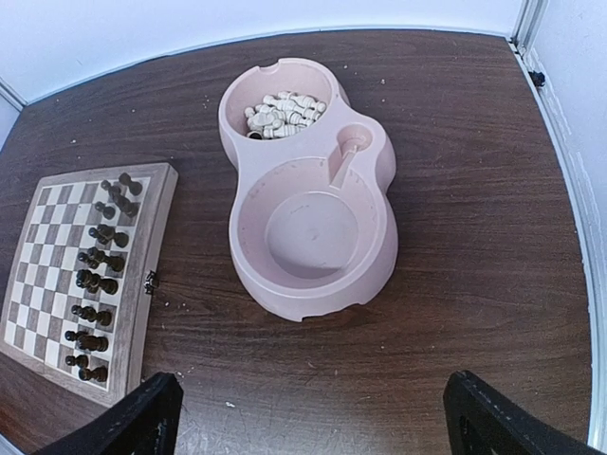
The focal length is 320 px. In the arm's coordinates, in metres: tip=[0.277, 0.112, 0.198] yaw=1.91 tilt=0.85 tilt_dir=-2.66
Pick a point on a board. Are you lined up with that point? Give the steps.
Board: at (43, 293)
Going straight down, the gripper lands at: (346, 373)
Offset right in the picture ≈ -0.386 m
Offset up in the picture ≈ 0.064 m
Picture right, in the arm's axes = (cos(yaw), sin(yaw)) = (cos(1.91), sin(1.91)) = (-0.333, 0.943)
Picture up, in the arm's axes = (-sin(yaw), cos(yaw)) = (-0.943, -0.333)
Move = offset right × picture right + offset up × picture up = -0.386 × (-0.333, 0.943) + 0.064 × (-0.943, -0.333) = (0.068, -0.385) m
New position = tip + move = (0.277, 0.112) + (0.068, -0.385) = (0.345, -0.273) m
Distance to move = √(0.068² + (-0.385)²) = 0.391 m
Lined up (within 0.02 m)? 0.391 ≥ 0.02, so no
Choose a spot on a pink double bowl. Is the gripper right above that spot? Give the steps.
Pink double bowl: at (315, 241)
Going straight down, the gripper lands at: (346, 373)
Offset right in the picture ≈ -0.024 m
Offset up in the picture ≈ 0.123 m
Picture right, in the arm's axes = (cos(yaw), sin(yaw)) = (cos(1.91), sin(1.91)) = (-0.333, 0.943)
Picture up, in the arm's axes = (-sin(yaw), cos(yaw)) = (-0.943, -0.333)
Move = offset right × picture right + offset up × picture up = -0.024 × (-0.333, 0.943) + 0.123 × (-0.943, -0.333) = (-0.108, -0.064) m
New position = tip + move = (0.277, 0.112) + (-0.108, -0.064) = (0.169, 0.048) m
Distance to move = √((-0.108)² + (-0.064)²) = 0.126 m
Lined up (within 0.02 m)? 0.126 ≥ 0.02, so no
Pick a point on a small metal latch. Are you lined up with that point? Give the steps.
Small metal latch: at (153, 282)
Going straight down, the gripper lands at: (346, 373)
Offset right in the picture ≈ -0.202 m
Offset up in the picture ≈ 0.088 m
Picture right, in the arm's axes = (cos(yaw), sin(yaw)) = (cos(1.91), sin(1.91)) = (-0.333, 0.943)
Picture up, in the arm's axes = (-sin(yaw), cos(yaw)) = (-0.943, -0.333)
Move = offset right × picture right + offset up × picture up = -0.202 × (-0.333, 0.943) + 0.088 × (-0.943, -0.333) = (-0.016, -0.220) m
New position = tip + move = (0.277, 0.112) + (-0.016, -0.220) = (0.261, -0.108) m
Distance to move = √((-0.016)² + (-0.220)²) = 0.221 m
Lined up (within 0.02 m)? 0.221 ≥ 0.02, so no
